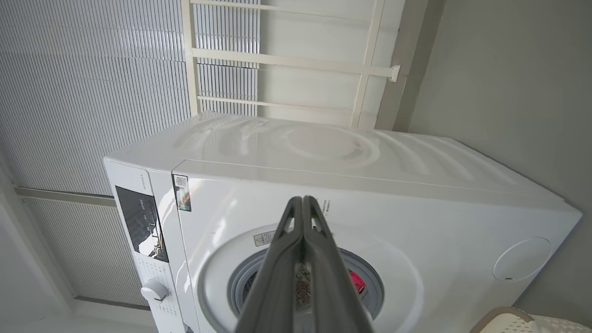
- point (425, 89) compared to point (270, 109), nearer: point (425, 89)
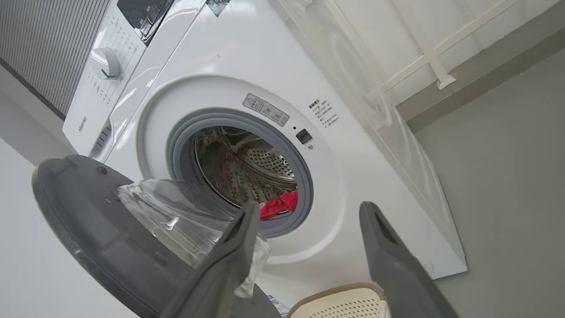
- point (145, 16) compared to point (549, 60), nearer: point (145, 16)
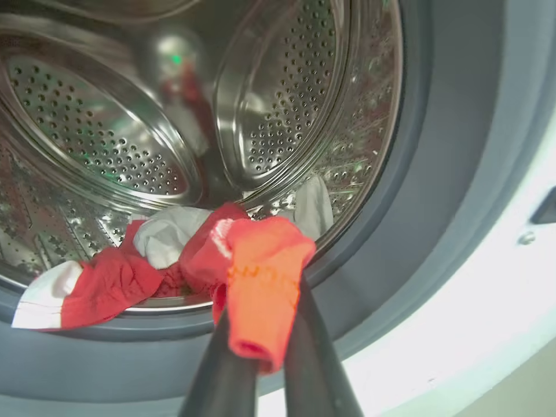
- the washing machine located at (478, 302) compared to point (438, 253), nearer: point (438, 253)
